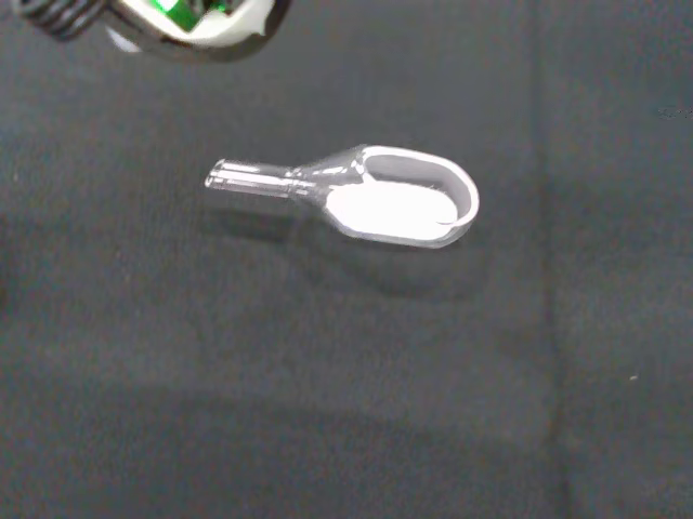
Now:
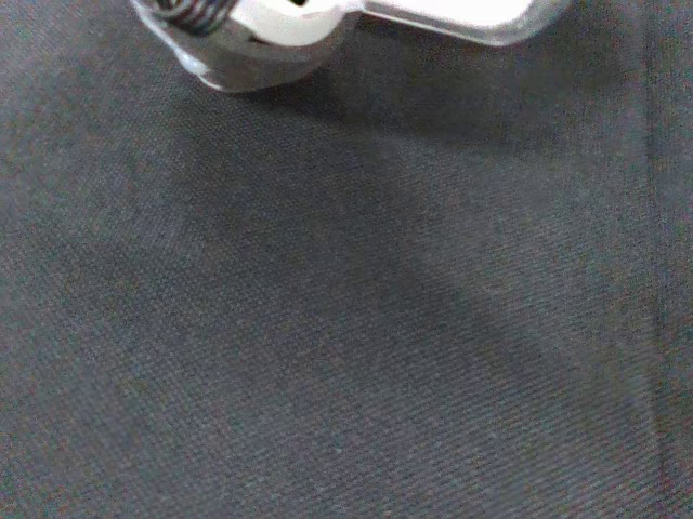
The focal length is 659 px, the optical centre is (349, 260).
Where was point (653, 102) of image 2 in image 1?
[549, 289]
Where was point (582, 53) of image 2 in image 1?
[508, 264]
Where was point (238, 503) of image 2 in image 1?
out of view
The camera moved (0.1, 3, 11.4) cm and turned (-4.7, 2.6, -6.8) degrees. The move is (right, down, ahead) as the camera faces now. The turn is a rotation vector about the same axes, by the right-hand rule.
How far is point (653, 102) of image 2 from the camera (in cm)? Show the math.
Match in image 1: (549, 289)
Lens distortion: small
Corrected for the turn = (549, 289) rotated by (4.7, -2.6, 6.8) degrees = (515, 256)
Parallax in y = 256 − 102 = 154 px
Pixels from centre = 256 − 260 = -4 px
Depth = (focal length × move down − pixels from centre × move ahead) / parallax = (659 × 3 − (-4) × 11.4) / 154 = (1977 − (-45.6)) / 154 = 2022.6 / 154 = 13.1 cm
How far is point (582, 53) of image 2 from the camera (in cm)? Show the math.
Match in image 1: (508, 264)
Lens distortion: small
Corrected for the turn = (508, 264) rotated by (4.7, -2.6, 6.8) degrees = (479, 227)
Parallax in y = 227 − 53 = 174 px
Pixels from centre = 227 − 260 = -33 px
Depth = (focal length × move down − pixels from centre × move ahead) / parallax = (659 × 3 − (-33) × 11.4) / 174 = (1977 − (-376.2)) / 174 = 2353.2 / 174 = 13.5 cm
